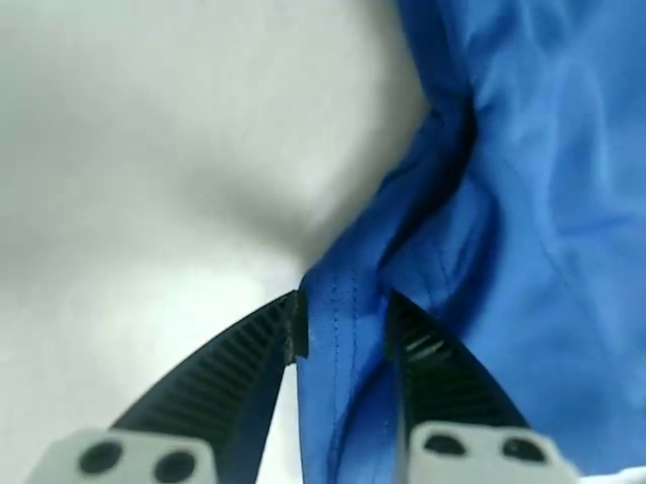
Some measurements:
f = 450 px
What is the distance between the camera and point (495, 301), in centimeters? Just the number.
13.8
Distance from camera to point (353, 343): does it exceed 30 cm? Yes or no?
No
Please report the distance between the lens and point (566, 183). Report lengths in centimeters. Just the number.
13.6
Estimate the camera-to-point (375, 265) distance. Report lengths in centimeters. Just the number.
13.2
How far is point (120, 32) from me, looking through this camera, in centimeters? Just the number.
11.5
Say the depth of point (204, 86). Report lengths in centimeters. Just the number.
12.1
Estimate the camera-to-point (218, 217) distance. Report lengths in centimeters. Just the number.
13.1
